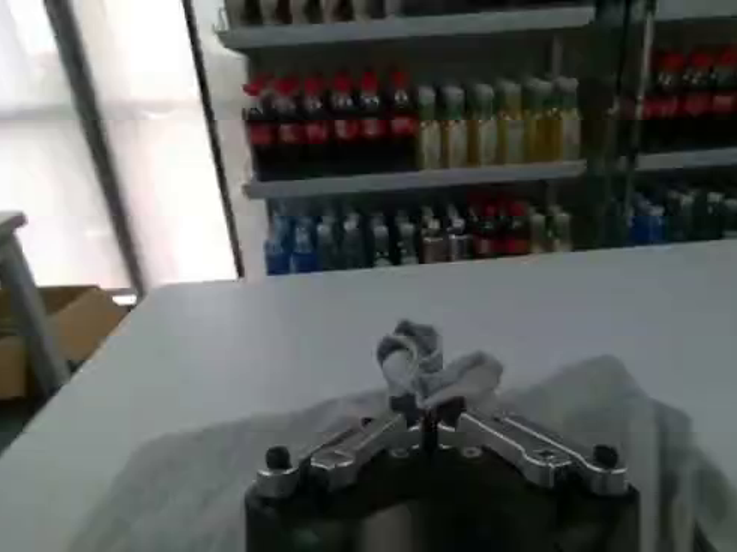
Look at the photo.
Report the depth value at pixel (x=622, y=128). 3.7 ft
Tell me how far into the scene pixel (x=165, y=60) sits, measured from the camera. 5.8 ft
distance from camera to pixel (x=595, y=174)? 4.0 ft
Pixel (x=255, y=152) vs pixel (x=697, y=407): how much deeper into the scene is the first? 3.1 ft
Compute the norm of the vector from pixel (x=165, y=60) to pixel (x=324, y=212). 2.8 ft
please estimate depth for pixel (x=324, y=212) 4.8 ft
